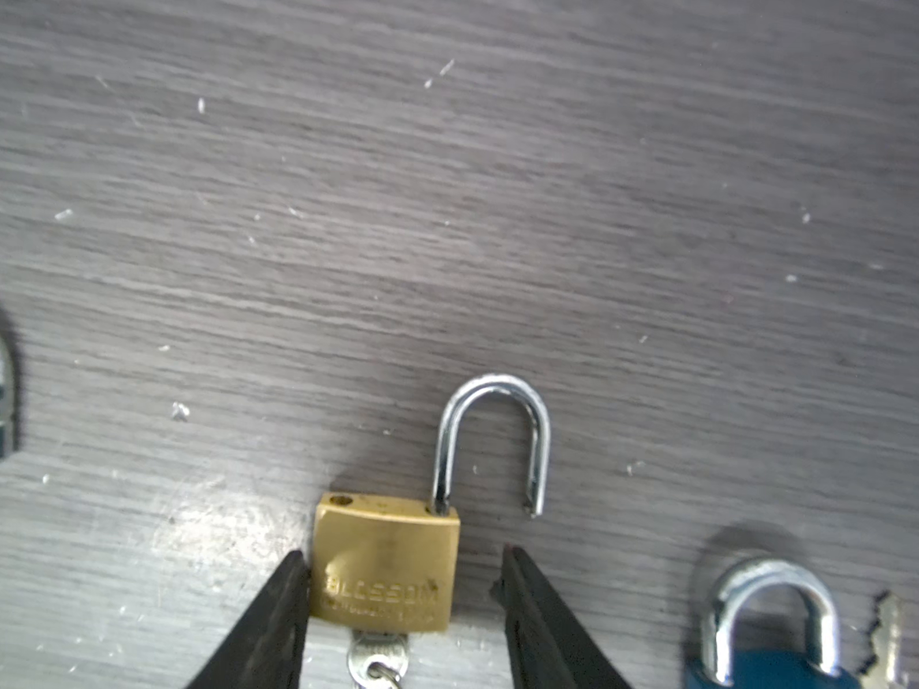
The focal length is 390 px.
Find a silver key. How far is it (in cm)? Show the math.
Pixel: (376, 653)
Endpoints: (347, 660), (409, 663)
Apparent span = sqrt((409 - 347)**2 + (663 - 660)**2) = 62 px
Real span ~ 1.6 cm
Distance = focal length * real span / apparent span = 390 * 1.6 / 62 = 10.1 cm
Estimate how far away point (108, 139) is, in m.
0.095
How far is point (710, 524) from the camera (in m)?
0.102
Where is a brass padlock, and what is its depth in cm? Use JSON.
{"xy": [385, 566], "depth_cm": 9.1}
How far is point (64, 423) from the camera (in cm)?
10.0
